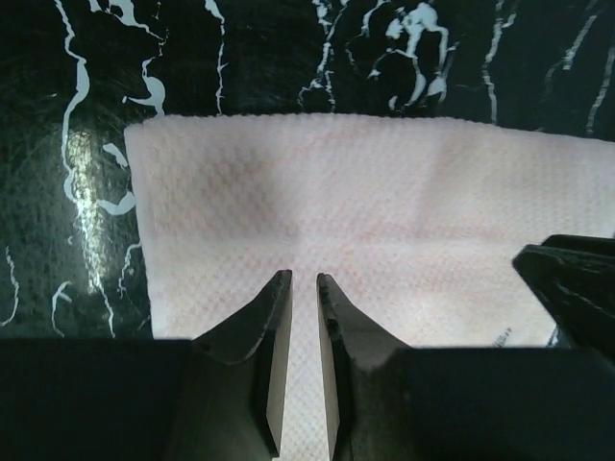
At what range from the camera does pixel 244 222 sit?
0.171m

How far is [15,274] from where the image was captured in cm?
15.3

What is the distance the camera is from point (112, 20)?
13.4 centimetres

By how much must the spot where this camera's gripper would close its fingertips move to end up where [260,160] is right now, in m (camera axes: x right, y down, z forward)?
(-0.019, -0.051, 0.015)

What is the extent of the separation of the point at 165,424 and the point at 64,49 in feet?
0.494

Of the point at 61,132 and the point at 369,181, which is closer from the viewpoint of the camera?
the point at 61,132

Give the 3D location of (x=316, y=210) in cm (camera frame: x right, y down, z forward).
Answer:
(0.4, -1.1, 17.8)

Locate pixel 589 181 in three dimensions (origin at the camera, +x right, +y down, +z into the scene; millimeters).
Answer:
(161, -30, 212)

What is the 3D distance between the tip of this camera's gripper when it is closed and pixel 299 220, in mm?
38

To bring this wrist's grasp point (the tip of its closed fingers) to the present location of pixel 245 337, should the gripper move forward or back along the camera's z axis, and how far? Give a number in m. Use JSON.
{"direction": "back", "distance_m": 0.069}

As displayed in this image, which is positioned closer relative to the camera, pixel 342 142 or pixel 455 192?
pixel 342 142

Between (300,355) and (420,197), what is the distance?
0.105 meters

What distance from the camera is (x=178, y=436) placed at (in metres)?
0.034

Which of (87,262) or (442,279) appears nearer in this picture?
(87,262)

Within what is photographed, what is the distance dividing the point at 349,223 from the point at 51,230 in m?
0.129

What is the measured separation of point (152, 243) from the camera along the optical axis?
164 mm

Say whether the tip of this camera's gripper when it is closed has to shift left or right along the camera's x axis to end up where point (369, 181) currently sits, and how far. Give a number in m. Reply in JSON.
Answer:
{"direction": "right", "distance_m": 0.031}

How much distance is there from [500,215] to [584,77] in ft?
0.286

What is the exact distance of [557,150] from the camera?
0.676ft

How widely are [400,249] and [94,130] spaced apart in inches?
5.86

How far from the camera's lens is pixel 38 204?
147 millimetres

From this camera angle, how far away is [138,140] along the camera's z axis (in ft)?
0.489

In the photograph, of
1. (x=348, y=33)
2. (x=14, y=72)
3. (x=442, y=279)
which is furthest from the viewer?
(x=442, y=279)

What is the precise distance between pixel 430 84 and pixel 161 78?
120mm

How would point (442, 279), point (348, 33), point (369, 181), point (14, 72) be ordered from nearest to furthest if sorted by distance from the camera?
point (14, 72) < point (348, 33) < point (369, 181) < point (442, 279)

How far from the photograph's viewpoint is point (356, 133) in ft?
0.566

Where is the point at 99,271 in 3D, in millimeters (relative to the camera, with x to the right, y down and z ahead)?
(-92, 16, 162)
